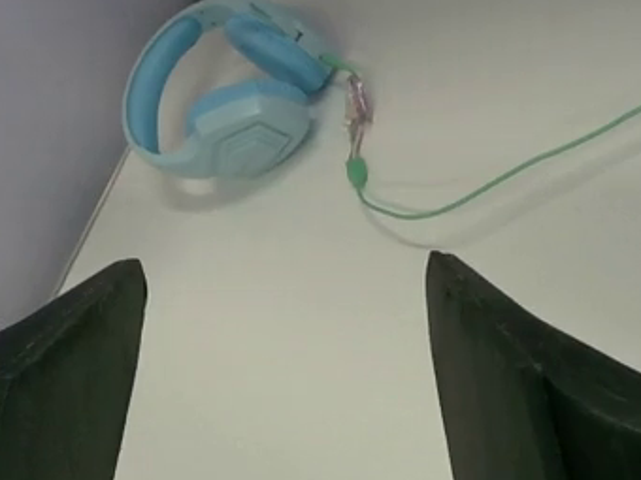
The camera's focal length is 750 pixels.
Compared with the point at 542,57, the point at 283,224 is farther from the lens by 4 inches.
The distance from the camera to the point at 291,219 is 25 inches.
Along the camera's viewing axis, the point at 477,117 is 22 inches out.
